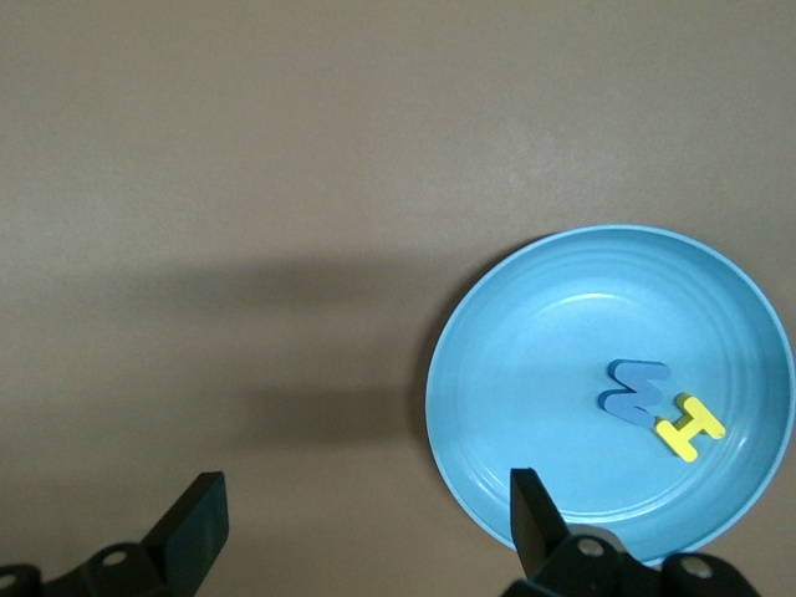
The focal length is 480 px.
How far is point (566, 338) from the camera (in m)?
0.274
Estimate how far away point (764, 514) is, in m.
0.289
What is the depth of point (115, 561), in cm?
10.1
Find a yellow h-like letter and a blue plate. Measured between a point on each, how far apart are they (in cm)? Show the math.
Yellow h-like letter: pixel (698, 419), depth ≈ 27.1 cm
Blue plate: pixel (585, 299), depth ≈ 27.1 cm
Offset in the image plane ≈ 9.4 cm
Depth offset = 27.1 − 27.1 = 0.0 cm
Distance = √(offset in the image plane² + depth offset²) = √(9.4² + 0.0²) = 9.4 cm
